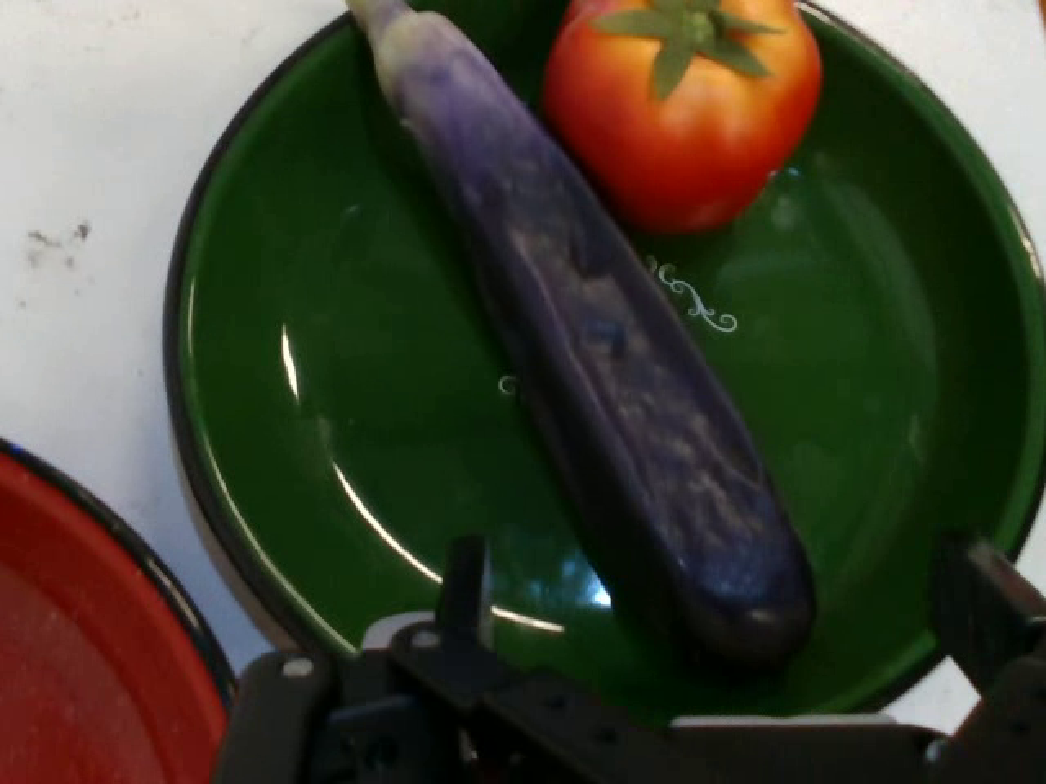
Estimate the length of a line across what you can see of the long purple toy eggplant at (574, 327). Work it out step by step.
Actual size ≈ 4.2 cm
Edges: (510, 358), (658, 288)
Apparent size = √((658 − 510)² + (358 − 288)²) = 164 px
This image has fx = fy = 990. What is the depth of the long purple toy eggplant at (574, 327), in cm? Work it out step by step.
Distance from the camera = focal length × actual size / apparent size = 990 × 4.2 / 164 = 25.4 cm
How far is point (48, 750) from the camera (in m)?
0.232
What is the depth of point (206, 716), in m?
0.209
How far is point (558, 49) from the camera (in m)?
0.259
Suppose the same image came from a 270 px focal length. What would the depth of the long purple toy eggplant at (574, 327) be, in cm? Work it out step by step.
Distance from the camera = focal length × actual size / apparent size = 270 × 4.2 / 164 = 6.9 cm
